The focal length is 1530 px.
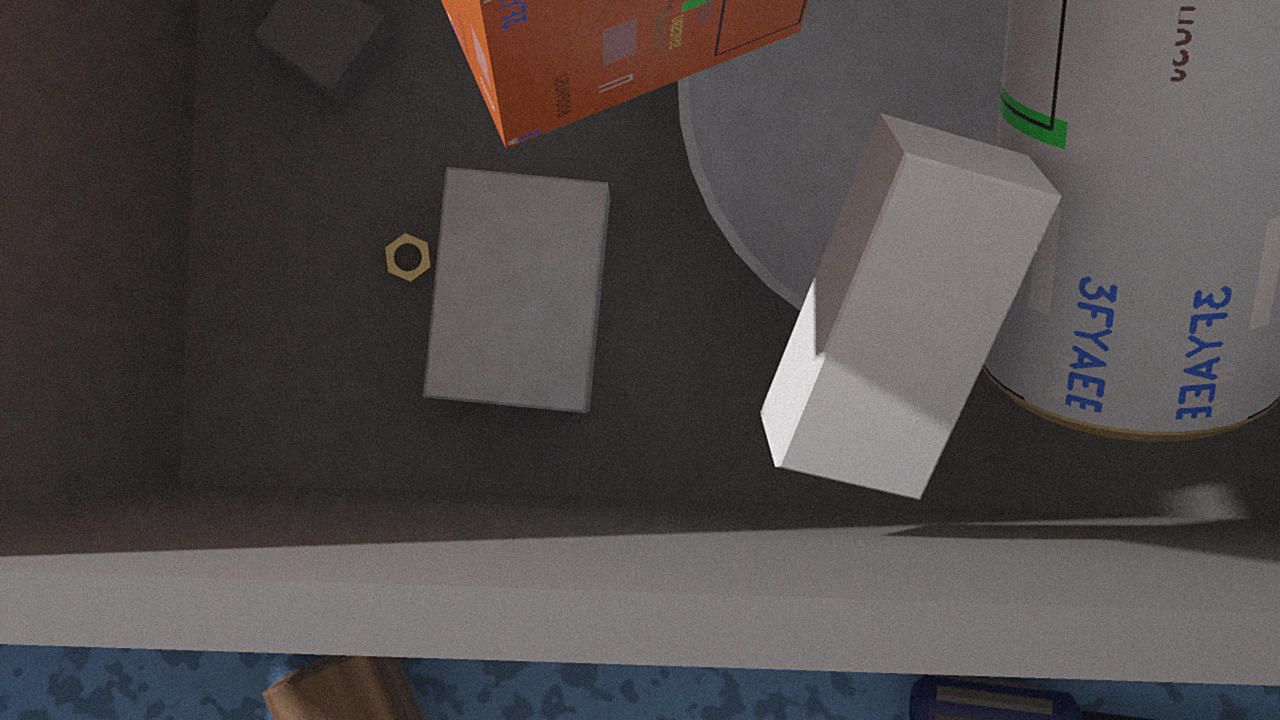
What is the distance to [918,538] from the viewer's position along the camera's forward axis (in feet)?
1.201

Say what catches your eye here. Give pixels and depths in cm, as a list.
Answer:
- nut [395,251]: 46.5 cm

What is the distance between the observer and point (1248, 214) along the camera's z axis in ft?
1.084

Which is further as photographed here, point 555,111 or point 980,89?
point 980,89

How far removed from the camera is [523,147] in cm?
47.2

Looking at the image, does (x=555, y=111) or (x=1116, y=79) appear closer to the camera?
(x=555, y=111)

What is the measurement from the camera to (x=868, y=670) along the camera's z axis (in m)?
0.252

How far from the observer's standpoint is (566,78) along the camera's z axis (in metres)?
0.280

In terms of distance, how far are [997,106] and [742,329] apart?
103mm

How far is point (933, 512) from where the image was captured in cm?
45.2

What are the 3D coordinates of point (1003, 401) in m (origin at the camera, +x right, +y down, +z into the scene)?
(0.111, 0.013, 0.470)

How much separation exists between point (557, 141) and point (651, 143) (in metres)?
0.029

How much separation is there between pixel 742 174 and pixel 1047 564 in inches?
6.78

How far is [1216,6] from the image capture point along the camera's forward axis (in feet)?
1.014

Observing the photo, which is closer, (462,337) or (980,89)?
(462,337)

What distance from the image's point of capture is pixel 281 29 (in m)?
0.444

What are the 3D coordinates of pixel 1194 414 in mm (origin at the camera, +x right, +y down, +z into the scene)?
(127, 13, 352)

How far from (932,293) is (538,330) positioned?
13.7cm
